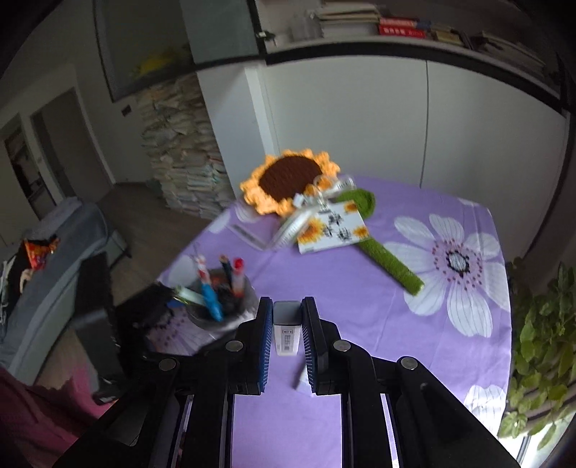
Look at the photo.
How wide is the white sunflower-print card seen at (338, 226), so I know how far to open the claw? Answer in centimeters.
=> 9.4 centimeters.
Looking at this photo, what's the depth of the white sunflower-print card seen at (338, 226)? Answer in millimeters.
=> 339 millimeters.
